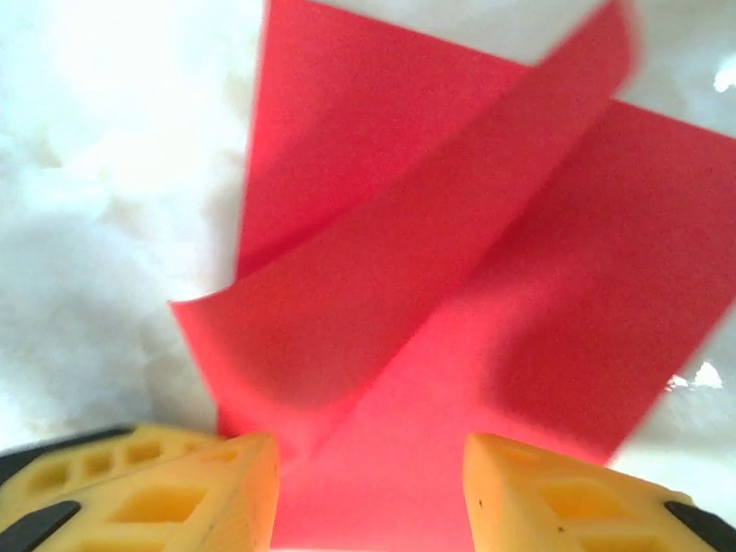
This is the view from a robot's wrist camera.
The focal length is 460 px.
Relative to the camera, pixel <68, 211> sits at a depth of 133 mm.
How much farther pixel <256, 326> is than pixel <468, 277> from the camera: 26 mm.
Pixel <68, 358> lies at roughly 165 mm from the camera.
